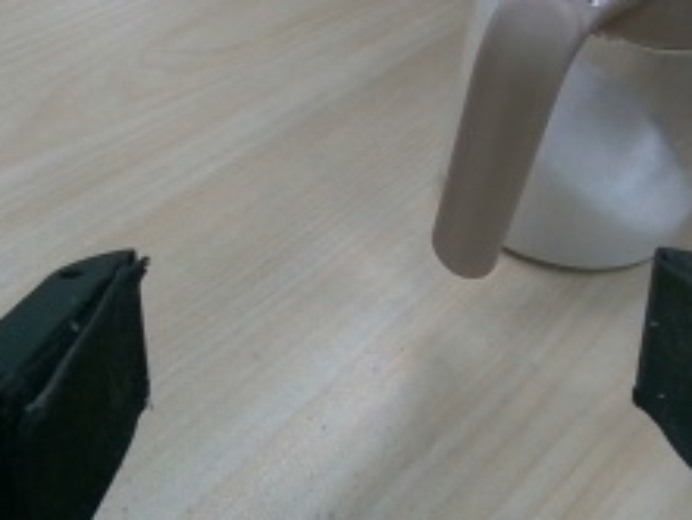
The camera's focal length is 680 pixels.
**Depth order question: does the point at (x=665, y=480) come after the point at (x=324, y=321) going away from the camera? Return a boolean.**
False

**The point at (x=158, y=70) further away than the point at (x=596, y=390)? Return a boolean.**
True

**How far is the point at (x=320, y=433) from the point at (x=665, y=480)? (Unit: cm) Reply in plain English.**
Around 8.2 centimeters.

**Find the real distance, not the image one, between the point at (x=443, y=148) and the point at (x=158, y=70). (Unit: cm) Reply in plain English.**
Approximately 11.3 centimeters.

**Estimate the extra distance from the camera to the point at (x=443, y=148) compared with the point at (x=627, y=117). (Unit: cm) Reply in plain English.**
I'd say 7.2 centimeters.

